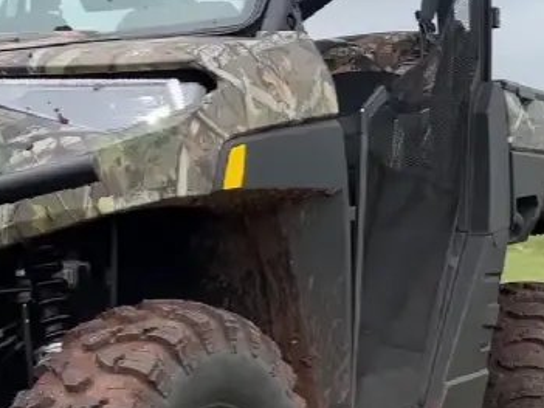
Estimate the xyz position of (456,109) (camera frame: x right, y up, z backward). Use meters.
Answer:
(0.72, 0.37, -6.00)

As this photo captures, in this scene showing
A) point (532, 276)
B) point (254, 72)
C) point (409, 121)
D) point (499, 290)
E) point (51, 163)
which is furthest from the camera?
point (532, 276)

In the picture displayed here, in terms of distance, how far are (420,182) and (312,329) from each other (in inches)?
46.4

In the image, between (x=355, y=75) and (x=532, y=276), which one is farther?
(x=532, y=276)

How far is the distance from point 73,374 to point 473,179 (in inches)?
108

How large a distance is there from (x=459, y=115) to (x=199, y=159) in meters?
2.24

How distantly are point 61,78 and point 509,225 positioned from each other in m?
2.87

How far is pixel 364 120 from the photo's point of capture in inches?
204

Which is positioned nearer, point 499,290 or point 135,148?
point 135,148

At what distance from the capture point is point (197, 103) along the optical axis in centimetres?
405

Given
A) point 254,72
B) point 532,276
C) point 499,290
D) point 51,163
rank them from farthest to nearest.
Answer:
point 532,276, point 499,290, point 254,72, point 51,163

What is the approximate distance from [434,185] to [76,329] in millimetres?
2256

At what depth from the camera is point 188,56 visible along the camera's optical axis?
4088 millimetres

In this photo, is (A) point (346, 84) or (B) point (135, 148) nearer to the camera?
(B) point (135, 148)

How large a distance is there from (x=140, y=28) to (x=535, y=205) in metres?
2.88

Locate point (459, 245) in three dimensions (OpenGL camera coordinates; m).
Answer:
(0.74, -0.17, -6.01)

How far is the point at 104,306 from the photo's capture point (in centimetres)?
451

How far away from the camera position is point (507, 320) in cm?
709

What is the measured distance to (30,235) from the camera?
12.4ft

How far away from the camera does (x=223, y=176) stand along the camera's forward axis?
4.08 meters

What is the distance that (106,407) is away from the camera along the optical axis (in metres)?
3.69

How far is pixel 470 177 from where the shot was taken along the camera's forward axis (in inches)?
240

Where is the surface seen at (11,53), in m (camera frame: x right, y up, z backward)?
(-0.71, 0.41, -4.15)
